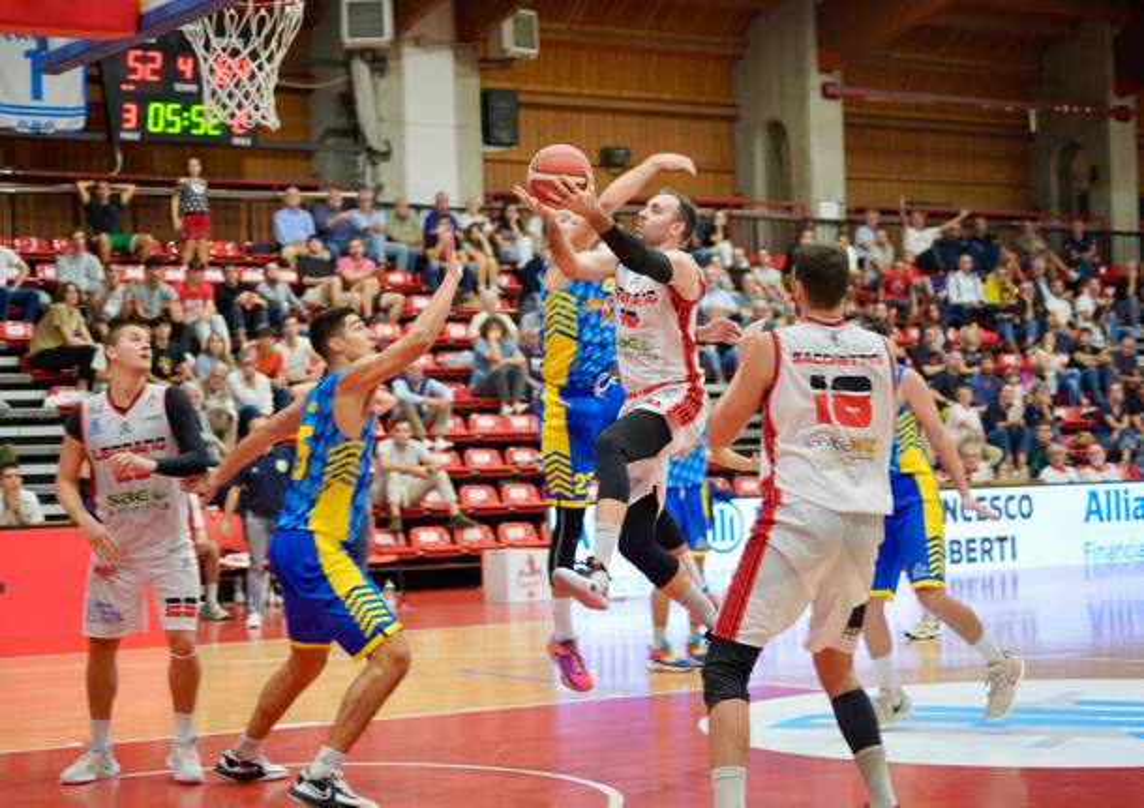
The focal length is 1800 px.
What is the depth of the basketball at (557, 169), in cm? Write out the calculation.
Endpoints: (527, 173), (593, 173)
Real size ≈ 27.6 cm
Size in the image = 593 - 527 = 66 px
Depth = focal length * real size / size in the image = 1800 * 27.6 / 66 = 752.7 cm
